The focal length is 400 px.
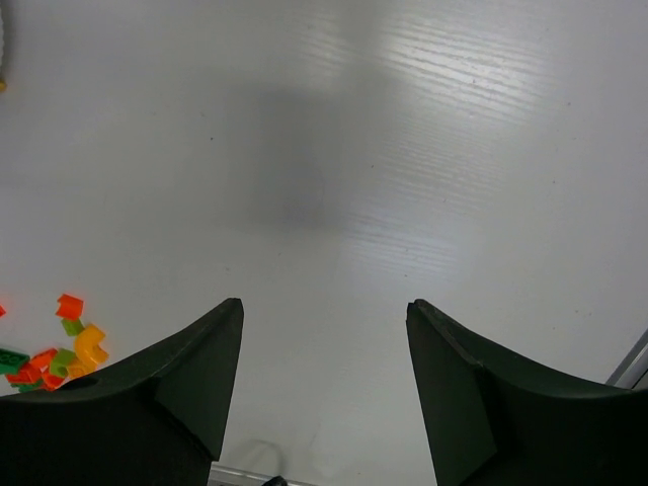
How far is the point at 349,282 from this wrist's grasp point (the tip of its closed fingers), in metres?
0.143

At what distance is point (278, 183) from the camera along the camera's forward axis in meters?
0.259

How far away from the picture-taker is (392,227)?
268mm

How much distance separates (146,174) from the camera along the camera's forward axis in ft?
0.858

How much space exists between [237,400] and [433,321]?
0.952ft

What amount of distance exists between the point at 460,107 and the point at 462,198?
57 mm

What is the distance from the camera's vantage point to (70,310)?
0.314 m

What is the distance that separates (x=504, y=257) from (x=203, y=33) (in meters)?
0.235

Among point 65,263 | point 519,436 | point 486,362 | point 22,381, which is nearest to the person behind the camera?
point 519,436

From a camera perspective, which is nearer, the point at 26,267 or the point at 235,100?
the point at 235,100

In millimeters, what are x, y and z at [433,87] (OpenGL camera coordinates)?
(58, 91, -226)

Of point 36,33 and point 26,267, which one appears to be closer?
point 36,33

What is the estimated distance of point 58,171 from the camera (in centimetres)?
26.4

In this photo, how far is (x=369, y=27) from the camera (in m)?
0.214

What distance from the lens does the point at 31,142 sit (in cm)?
25.5

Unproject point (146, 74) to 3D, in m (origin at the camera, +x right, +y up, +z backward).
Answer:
(-0.109, 0.102, -0.232)

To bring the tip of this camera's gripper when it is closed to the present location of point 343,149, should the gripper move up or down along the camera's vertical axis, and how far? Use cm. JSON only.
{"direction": "up", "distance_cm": 8.2}

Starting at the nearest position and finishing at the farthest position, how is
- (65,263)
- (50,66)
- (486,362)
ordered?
1. (486,362)
2. (50,66)
3. (65,263)

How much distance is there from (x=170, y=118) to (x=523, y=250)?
245 millimetres

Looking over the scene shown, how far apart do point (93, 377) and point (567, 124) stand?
259 millimetres

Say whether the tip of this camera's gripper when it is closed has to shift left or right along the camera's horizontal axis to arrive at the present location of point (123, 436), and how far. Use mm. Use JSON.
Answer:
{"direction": "left", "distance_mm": 30}

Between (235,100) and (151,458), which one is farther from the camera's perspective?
(235,100)

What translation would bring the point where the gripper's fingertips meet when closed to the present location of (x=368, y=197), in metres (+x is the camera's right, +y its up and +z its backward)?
(0.027, 0.054, -0.111)

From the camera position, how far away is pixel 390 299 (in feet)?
0.969

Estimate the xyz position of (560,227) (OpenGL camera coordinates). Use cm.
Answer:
(15.1, 1.4, -26.0)

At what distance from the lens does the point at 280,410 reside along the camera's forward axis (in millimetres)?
359
